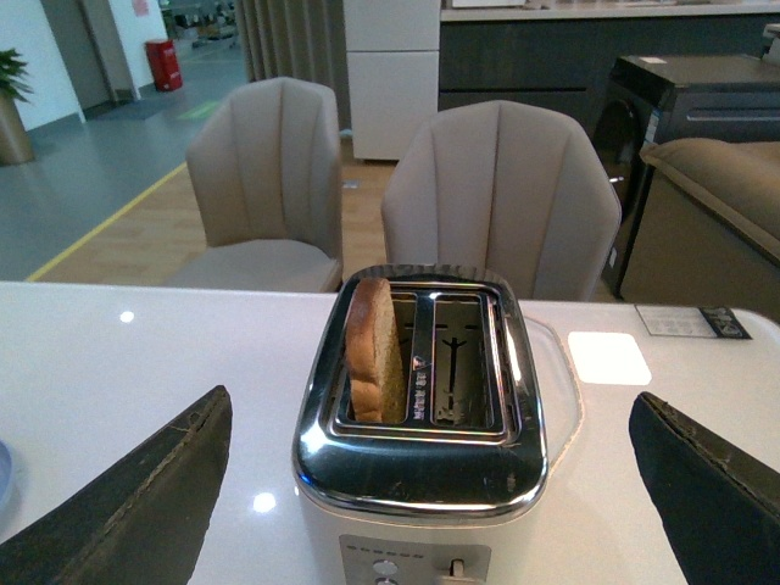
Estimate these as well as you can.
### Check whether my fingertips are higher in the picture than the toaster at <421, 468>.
yes

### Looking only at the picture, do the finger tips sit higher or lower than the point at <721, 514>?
higher

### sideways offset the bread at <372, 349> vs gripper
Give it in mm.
left: 20

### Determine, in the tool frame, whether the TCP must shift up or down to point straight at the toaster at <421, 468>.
down

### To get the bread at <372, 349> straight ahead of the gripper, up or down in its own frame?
down

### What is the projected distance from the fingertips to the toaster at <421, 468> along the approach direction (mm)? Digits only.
109

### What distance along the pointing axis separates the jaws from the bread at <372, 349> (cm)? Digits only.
17.1

